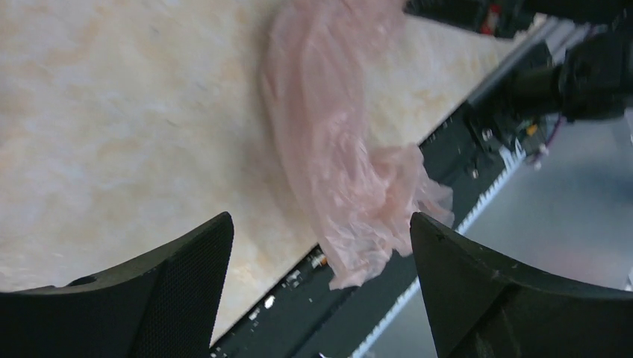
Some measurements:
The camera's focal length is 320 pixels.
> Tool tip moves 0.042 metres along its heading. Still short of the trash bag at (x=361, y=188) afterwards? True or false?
true
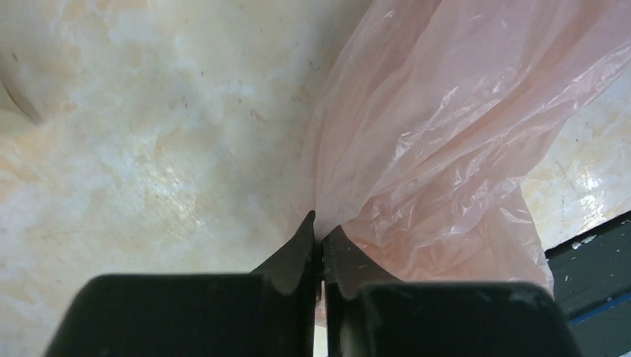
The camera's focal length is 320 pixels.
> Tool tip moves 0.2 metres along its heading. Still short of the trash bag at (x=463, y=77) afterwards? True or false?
false
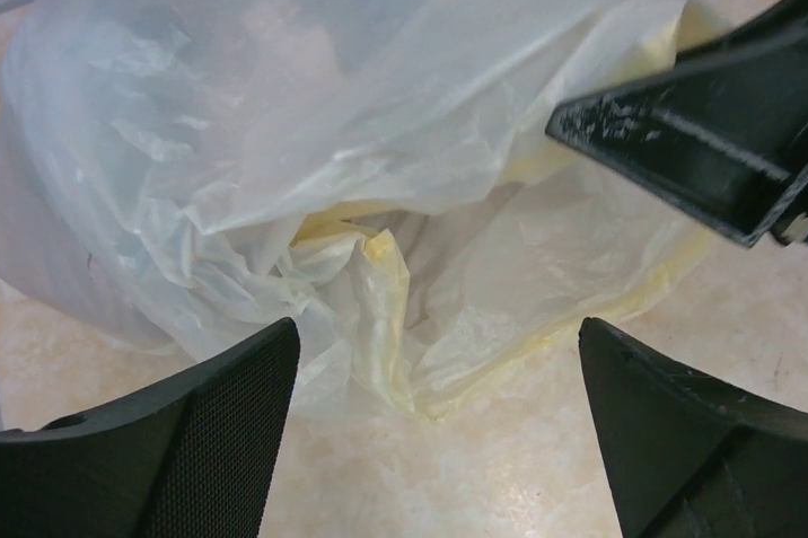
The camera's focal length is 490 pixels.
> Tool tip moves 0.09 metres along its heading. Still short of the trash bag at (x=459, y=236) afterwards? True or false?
true
